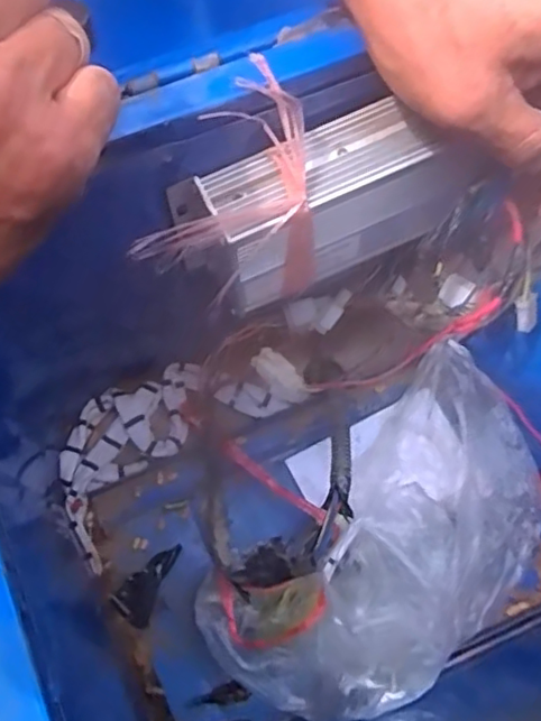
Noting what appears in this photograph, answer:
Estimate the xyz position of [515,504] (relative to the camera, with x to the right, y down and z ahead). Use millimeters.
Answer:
(161, 97, 460)

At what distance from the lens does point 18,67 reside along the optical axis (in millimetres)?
180

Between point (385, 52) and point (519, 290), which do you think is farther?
point (519, 290)

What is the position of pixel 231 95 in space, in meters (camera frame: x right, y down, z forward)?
(-0.018, -0.118, 0.291)

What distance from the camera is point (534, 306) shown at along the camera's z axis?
0.415 metres

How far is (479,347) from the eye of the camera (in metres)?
0.489

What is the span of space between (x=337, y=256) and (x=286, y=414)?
17.2 cm

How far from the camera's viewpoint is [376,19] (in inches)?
10.82

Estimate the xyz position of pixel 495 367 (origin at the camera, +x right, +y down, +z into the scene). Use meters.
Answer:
(0.155, 0.005, 0.482)

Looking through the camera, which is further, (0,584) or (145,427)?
(145,427)

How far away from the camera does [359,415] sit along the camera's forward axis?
0.529 m

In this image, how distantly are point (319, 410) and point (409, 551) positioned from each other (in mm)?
131

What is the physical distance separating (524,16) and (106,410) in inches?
14.75

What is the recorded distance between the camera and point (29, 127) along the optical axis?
0.179 meters

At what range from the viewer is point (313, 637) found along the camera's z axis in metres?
0.416

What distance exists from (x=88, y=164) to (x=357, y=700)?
0.350m

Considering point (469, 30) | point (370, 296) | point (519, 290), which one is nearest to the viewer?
point (469, 30)

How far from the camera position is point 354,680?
37.9cm

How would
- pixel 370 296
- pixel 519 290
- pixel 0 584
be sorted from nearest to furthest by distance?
1. pixel 0 584
2. pixel 519 290
3. pixel 370 296

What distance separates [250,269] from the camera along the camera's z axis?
0.343 metres

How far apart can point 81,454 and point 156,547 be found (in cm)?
8.9

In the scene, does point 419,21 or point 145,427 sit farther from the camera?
point 145,427

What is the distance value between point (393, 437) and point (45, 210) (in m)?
0.374
